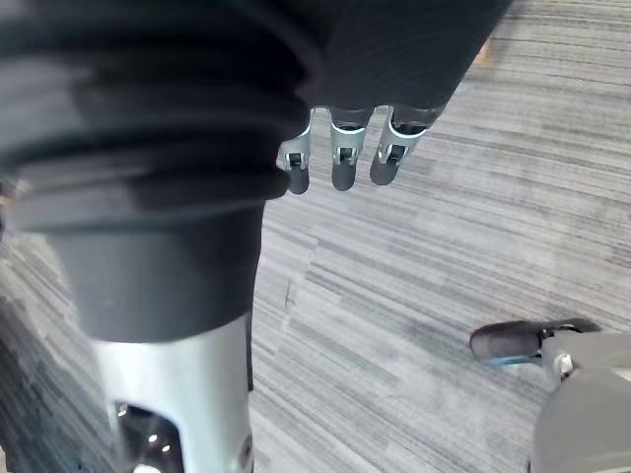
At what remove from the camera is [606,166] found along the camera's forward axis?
1.502 ft

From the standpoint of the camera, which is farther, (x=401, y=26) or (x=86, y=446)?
(x=86, y=446)

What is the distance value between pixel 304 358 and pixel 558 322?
18.34 inches

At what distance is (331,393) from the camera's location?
62.1 centimetres

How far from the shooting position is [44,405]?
1.157m

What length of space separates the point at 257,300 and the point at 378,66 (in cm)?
72.1

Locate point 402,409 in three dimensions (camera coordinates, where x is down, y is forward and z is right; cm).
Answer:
(29.9, 55.2, 17.4)

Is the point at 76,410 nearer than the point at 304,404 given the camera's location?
No

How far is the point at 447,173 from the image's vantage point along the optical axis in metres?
0.569

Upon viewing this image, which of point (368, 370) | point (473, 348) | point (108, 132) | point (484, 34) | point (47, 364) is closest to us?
point (108, 132)

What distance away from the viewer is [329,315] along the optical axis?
2.131 ft

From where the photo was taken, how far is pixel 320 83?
69 mm

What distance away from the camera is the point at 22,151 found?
0.041 meters

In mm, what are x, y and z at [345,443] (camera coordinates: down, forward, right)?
(389, 592, 73)

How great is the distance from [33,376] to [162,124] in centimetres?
174.4

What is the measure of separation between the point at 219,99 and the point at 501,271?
1.909 ft

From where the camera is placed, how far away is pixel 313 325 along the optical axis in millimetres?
666

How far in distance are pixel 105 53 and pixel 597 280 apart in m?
0.630

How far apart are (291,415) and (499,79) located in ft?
2.595

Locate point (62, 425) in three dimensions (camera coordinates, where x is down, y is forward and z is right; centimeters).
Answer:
(65.3, 108.0, -90.7)

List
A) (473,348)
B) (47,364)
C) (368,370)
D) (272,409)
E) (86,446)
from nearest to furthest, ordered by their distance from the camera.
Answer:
(473,348) → (368,370) → (272,409) → (86,446) → (47,364)

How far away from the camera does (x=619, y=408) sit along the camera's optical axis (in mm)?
187

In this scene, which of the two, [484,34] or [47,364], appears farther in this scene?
[47,364]
